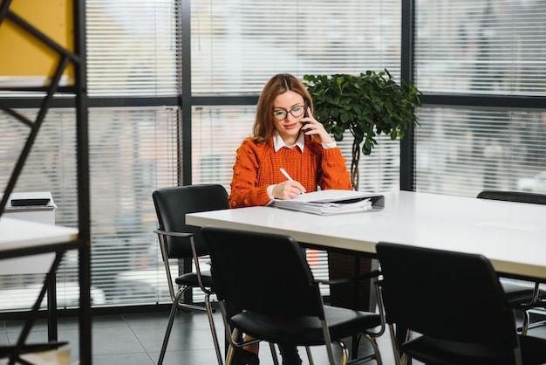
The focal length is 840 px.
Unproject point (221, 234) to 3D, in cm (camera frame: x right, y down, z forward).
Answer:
(-17, 17, 274)

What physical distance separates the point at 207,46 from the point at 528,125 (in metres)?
1.99

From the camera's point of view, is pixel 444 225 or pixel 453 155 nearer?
pixel 444 225

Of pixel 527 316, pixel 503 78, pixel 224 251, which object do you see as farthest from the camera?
pixel 503 78

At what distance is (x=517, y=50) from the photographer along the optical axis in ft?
16.1

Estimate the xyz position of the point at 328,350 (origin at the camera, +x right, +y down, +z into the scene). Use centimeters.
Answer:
(17, 53, 265)

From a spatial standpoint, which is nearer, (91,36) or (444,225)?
(444,225)

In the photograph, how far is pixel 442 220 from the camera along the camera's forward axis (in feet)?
10.6

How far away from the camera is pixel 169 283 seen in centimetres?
379

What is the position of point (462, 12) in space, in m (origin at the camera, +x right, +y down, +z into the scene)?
(1.16, -1.04, 5.14)

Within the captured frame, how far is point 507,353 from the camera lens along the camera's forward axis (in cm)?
248

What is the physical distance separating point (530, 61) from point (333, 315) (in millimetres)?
2565

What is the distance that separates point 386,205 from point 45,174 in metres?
2.28

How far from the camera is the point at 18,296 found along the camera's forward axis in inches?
196

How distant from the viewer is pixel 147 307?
523 centimetres

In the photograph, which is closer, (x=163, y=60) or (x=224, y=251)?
(x=224, y=251)

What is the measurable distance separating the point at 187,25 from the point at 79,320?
378 cm

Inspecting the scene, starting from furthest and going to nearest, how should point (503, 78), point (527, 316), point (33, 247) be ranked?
point (503, 78) > point (527, 316) > point (33, 247)

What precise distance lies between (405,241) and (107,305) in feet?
9.40

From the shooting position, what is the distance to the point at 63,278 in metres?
5.05

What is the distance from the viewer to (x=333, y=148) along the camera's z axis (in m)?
3.91

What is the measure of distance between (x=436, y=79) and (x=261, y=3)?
3.98ft

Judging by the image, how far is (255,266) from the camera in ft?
8.89
